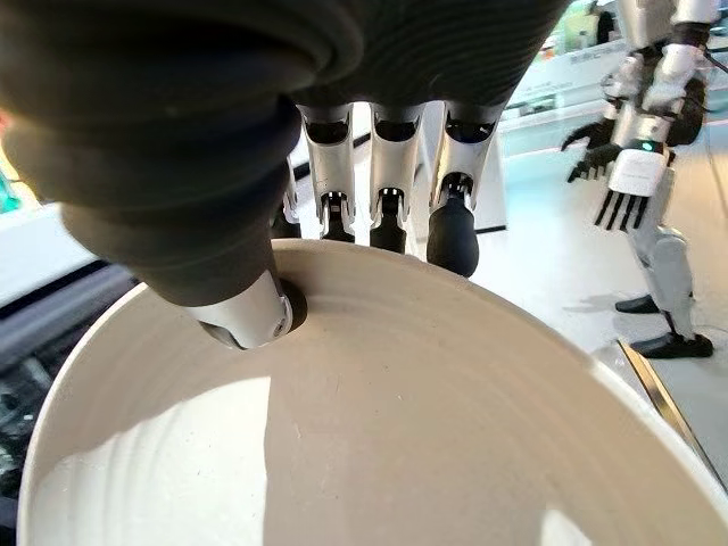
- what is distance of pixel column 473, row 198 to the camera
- ~13.4 cm
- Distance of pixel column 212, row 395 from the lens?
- ~14.4 cm
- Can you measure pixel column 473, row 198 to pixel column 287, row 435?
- ~11.5 cm
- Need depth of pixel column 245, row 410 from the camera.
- ~14.2 cm
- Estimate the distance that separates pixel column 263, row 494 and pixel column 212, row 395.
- ~4.2 cm
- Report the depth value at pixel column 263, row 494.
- ~13.6 cm
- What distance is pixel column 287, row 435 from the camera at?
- ~14.0 cm
